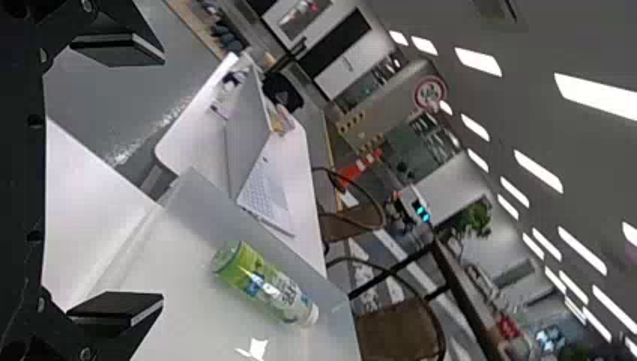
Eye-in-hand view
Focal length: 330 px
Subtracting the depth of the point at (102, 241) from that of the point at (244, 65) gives 1.26m.
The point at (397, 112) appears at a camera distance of 7.95m.
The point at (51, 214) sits 0.33m from the camera.
